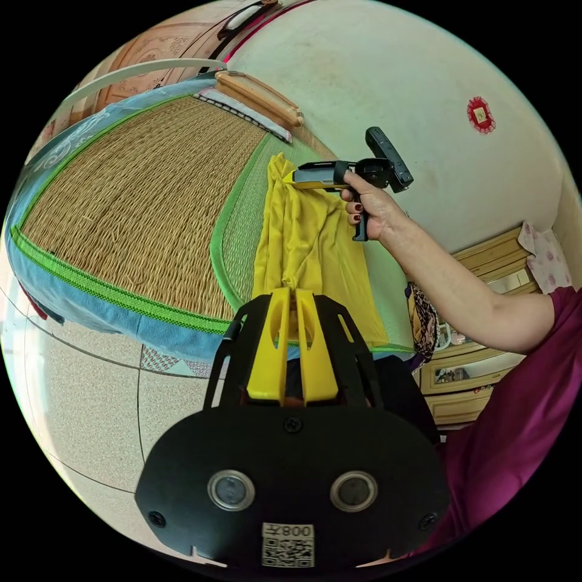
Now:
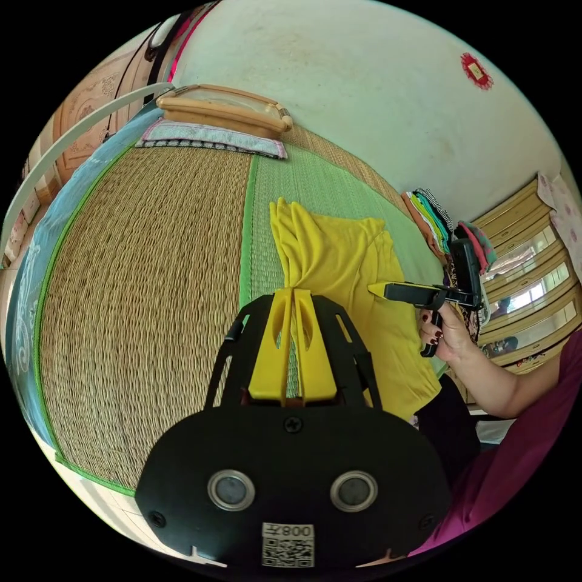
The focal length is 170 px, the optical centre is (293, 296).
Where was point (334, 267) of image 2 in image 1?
[302, 201]
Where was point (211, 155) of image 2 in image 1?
[239, 122]
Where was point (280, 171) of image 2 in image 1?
[282, 148]
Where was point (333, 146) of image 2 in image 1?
[331, 154]
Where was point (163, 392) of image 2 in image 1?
[161, 199]
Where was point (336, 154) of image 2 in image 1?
[330, 159]
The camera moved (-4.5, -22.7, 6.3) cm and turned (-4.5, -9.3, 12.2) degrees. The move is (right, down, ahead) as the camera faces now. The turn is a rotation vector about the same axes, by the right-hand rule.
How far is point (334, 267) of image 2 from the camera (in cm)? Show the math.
In image 1: (302, 201)
Lens distortion: too large to triangulate
Depth ≈ 31.4 cm
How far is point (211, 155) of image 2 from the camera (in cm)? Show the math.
In image 1: (239, 122)
Lens distortion: too large to triangulate
Depth ≈ 29.5 cm
